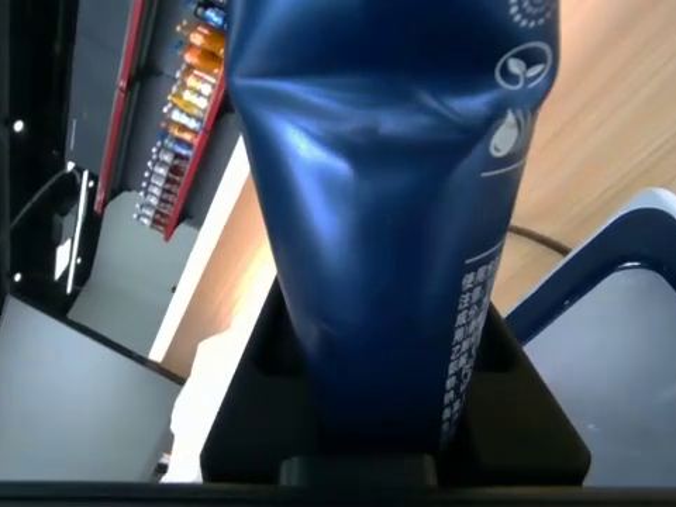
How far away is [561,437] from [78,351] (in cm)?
68.3

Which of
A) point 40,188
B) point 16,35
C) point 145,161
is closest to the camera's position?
point 145,161

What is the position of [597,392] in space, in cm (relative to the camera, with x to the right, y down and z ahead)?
(7.0, 3.7, 12.5)

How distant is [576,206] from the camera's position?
252mm

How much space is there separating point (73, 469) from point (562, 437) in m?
0.830

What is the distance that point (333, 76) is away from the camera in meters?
0.047

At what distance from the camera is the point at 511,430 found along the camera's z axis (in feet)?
0.234

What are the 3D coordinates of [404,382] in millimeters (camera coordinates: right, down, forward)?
(9, 18, 64)

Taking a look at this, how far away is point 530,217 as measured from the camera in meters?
0.286

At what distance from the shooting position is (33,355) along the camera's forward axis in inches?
24.77

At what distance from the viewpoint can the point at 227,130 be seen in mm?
1993

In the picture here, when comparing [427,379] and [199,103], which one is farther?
[199,103]

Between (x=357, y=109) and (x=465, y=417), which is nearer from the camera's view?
(x=357, y=109)

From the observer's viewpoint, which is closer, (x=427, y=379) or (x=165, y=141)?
(x=427, y=379)

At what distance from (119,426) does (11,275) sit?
14.184 feet

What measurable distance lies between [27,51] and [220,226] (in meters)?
3.763

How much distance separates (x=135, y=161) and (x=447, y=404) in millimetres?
2385

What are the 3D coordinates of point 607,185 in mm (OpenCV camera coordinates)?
(138, -35, 238)

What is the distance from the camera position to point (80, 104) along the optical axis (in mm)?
2128

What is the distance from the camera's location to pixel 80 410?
660 millimetres

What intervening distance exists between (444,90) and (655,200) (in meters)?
0.111

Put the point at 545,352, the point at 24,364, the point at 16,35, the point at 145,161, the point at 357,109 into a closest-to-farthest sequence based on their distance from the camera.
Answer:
the point at 357,109 < the point at 545,352 < the point at 24,364 < the point at 145,161 < the point at 16,35

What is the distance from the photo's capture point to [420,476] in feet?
0.210
